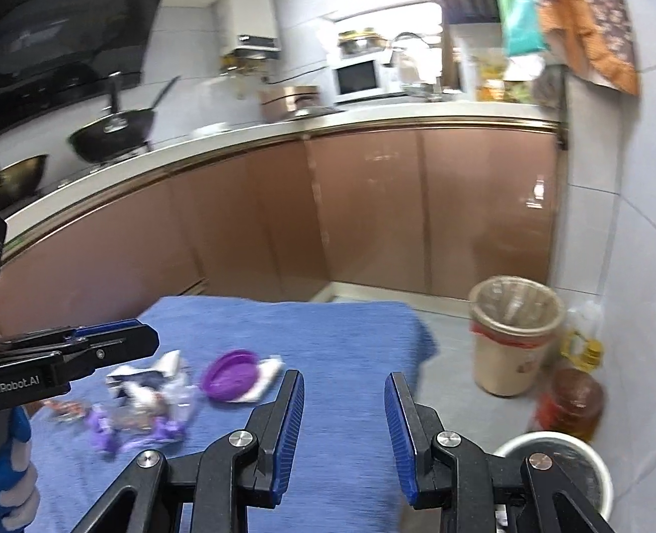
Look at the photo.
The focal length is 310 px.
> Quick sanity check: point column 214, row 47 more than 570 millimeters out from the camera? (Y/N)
Y
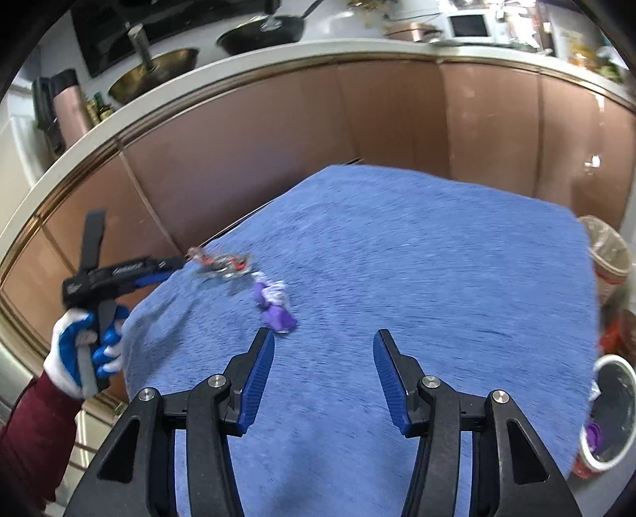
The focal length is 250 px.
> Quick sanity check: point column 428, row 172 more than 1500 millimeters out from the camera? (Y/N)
N
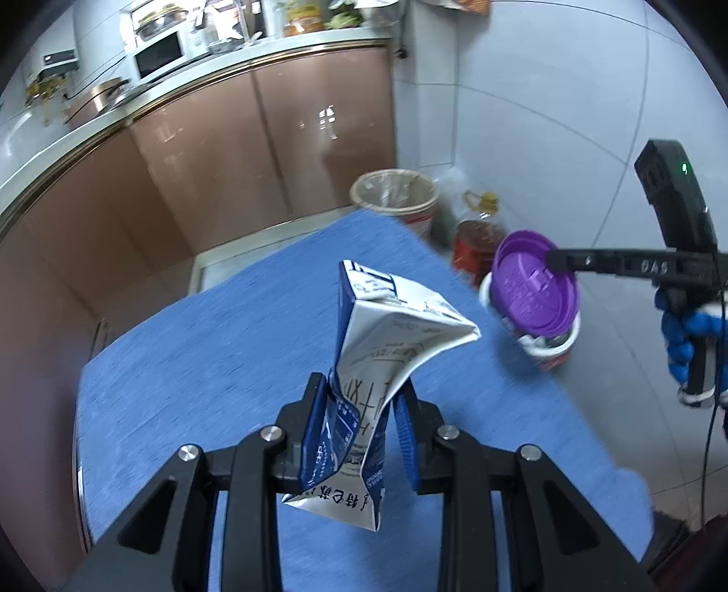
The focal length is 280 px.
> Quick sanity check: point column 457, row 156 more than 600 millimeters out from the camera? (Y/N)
Y
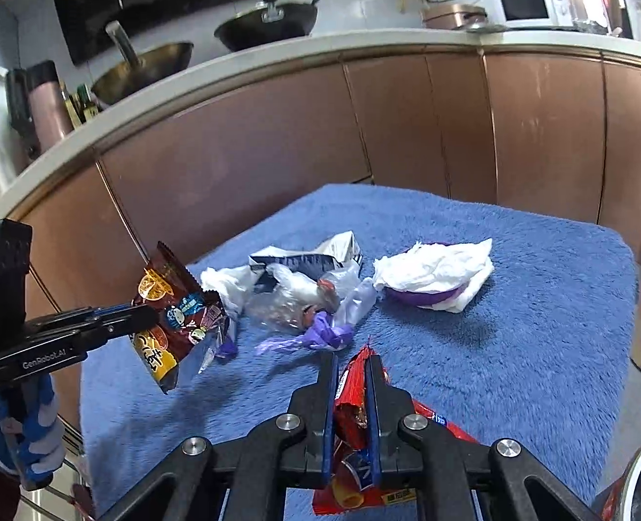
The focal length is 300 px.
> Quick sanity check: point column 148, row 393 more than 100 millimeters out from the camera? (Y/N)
Y
